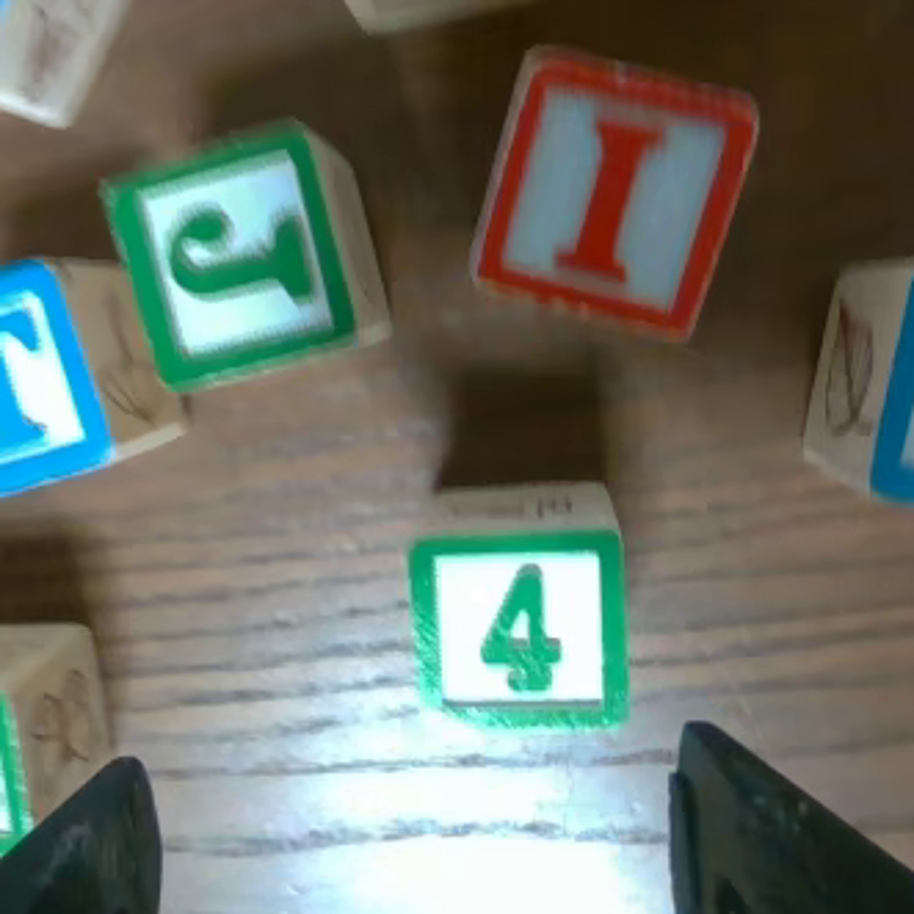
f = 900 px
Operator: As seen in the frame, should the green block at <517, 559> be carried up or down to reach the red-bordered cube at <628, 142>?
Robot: up
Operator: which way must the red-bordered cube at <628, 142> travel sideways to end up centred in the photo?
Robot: left
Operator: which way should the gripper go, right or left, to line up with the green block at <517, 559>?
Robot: right
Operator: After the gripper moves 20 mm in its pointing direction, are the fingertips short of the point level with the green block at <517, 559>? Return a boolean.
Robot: True
